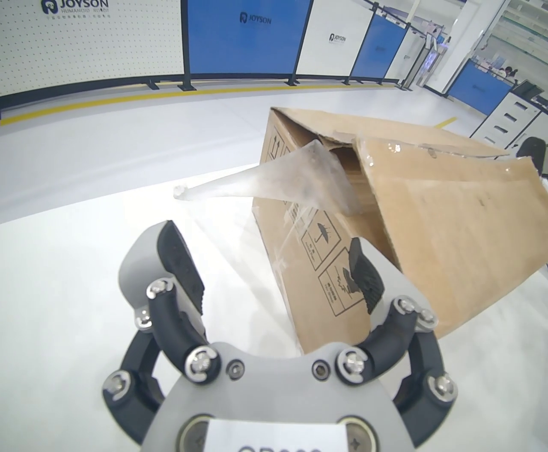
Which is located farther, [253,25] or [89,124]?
[253,25]

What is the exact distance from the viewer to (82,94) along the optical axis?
4.907ft

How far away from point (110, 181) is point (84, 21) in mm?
1224

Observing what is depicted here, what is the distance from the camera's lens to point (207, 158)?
1365 mm

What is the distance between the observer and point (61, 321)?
0.622 feet

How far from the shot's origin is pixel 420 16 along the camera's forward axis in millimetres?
3776

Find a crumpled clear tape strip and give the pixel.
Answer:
(290, 180)

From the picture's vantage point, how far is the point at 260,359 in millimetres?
60

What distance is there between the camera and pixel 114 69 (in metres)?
1.502

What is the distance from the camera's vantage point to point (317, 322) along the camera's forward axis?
0.187 metres

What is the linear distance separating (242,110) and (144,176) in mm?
1185

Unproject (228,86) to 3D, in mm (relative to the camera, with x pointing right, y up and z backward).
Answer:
(-554, 1510, -2160)

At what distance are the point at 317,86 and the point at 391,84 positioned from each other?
2.442 meters

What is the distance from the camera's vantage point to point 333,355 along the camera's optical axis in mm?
62

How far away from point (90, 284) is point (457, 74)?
23.614 feet

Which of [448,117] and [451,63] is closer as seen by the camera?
[448,117]

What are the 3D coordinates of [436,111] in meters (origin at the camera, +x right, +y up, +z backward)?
(2.919, 2.144, -3.630)

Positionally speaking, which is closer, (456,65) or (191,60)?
(191,60)
